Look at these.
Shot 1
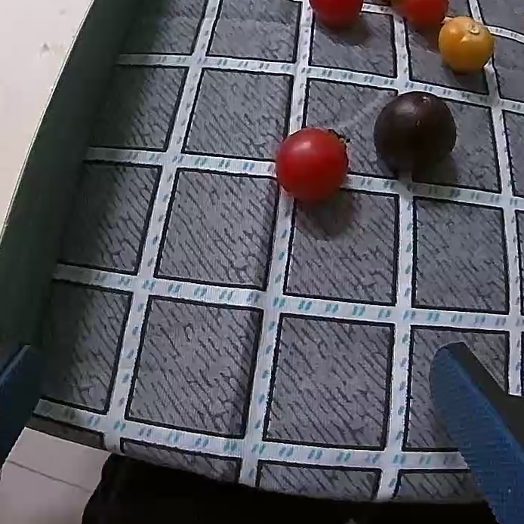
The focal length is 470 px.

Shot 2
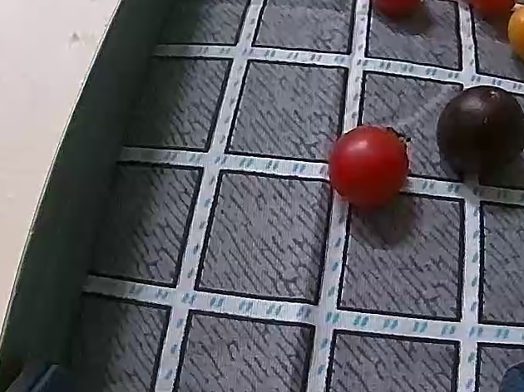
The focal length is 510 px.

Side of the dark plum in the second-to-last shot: right.
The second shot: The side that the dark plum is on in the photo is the right.
